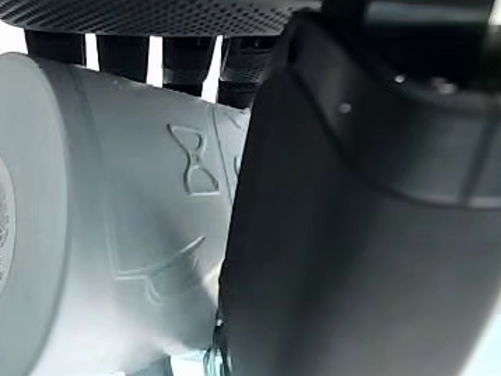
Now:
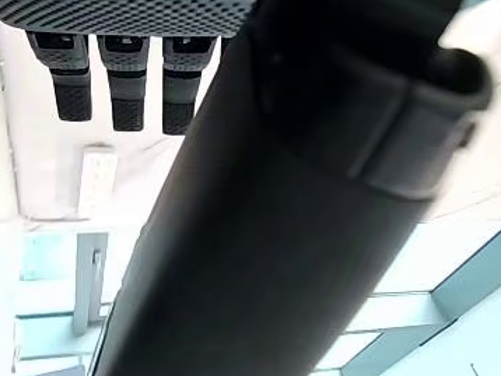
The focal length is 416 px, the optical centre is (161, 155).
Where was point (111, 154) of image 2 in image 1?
hidden
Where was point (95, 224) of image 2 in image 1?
hidden
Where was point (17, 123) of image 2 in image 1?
out of view
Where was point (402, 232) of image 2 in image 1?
on the gripper
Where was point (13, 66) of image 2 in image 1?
out of view
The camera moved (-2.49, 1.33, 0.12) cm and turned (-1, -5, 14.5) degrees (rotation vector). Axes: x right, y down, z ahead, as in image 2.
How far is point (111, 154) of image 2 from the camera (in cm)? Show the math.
In image 1: hidden, so can't triangulate
Depth ≈ 92.1 cm
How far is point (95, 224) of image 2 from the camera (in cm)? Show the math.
In image 1: hidden, so can't triangulate
Depth ≈ 111.4 cm
